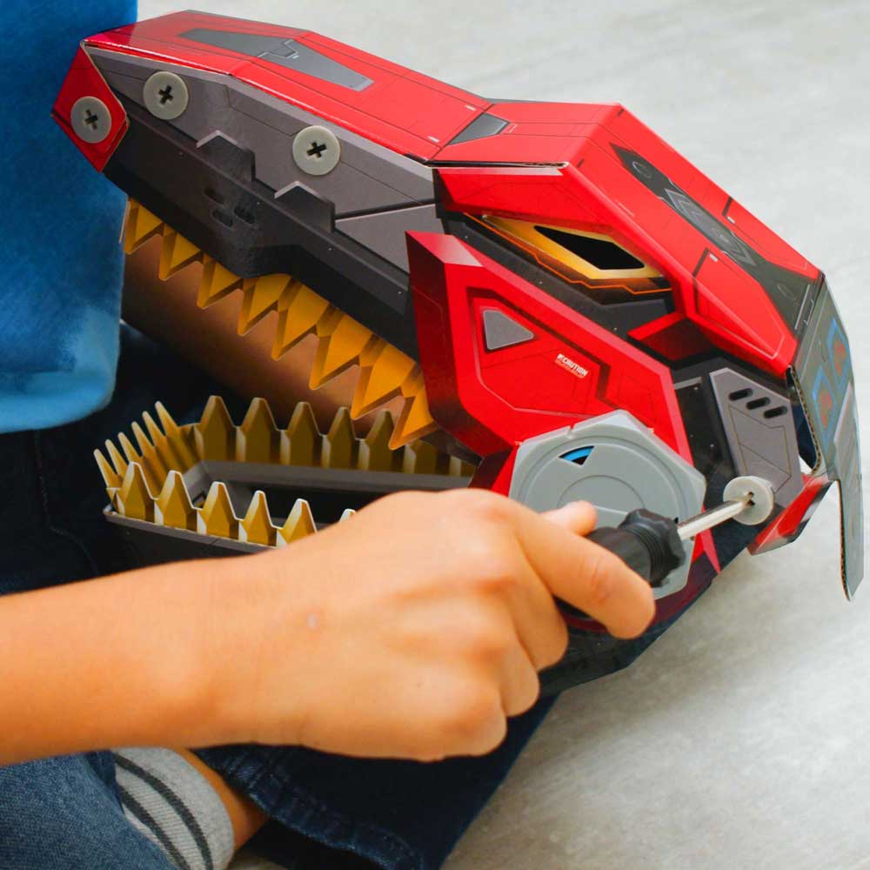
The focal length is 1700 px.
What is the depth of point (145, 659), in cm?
49.0
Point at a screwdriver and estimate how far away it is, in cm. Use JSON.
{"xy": [670, 536], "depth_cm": 52.9}
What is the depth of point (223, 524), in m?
0.674
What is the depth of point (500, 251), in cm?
61.5
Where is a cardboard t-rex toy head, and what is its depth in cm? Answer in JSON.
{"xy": [469, 292], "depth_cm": 61.7}
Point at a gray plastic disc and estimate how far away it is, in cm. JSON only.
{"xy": [758, 498], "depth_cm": 61.5}
